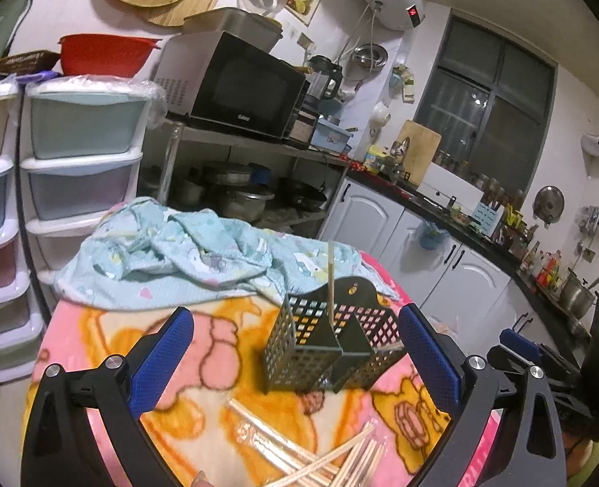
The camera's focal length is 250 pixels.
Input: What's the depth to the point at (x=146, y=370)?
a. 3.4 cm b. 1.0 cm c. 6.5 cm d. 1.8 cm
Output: c
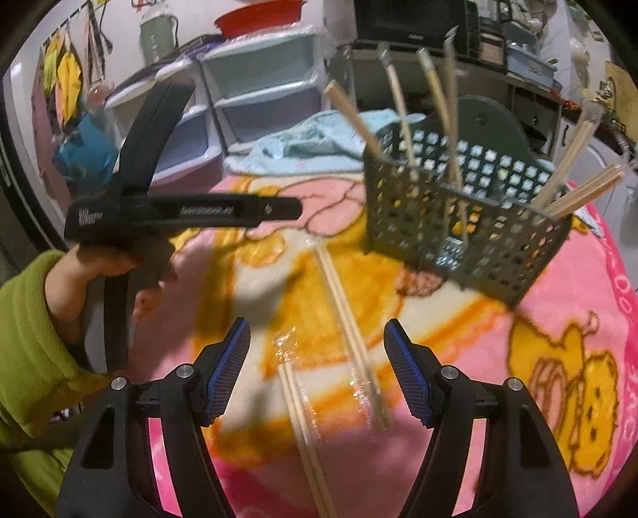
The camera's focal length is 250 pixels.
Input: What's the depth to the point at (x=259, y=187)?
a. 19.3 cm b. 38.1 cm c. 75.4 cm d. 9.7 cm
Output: b
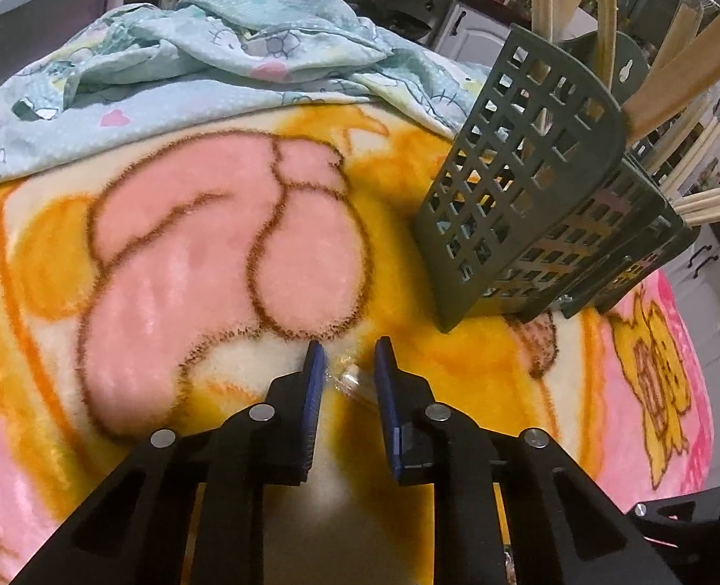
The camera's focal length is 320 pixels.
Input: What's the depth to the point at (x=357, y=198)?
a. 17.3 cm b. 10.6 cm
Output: a
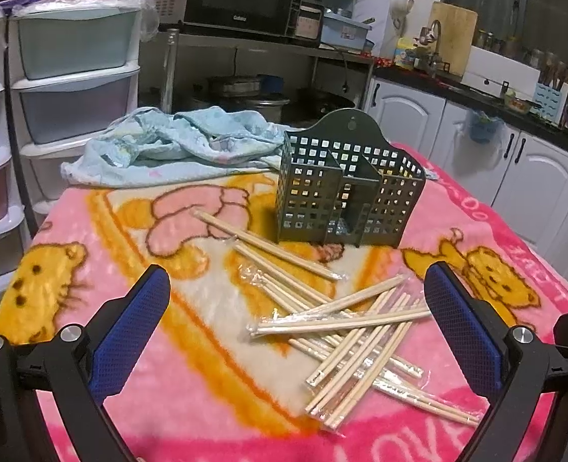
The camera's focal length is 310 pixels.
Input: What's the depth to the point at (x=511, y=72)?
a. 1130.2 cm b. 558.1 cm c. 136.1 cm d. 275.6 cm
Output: c
